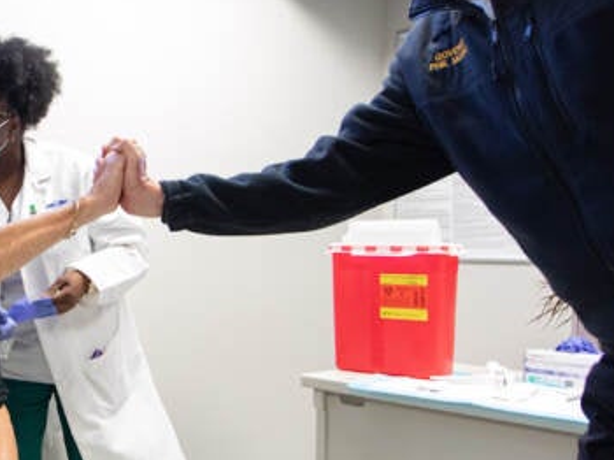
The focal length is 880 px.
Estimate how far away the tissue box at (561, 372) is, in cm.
206.9
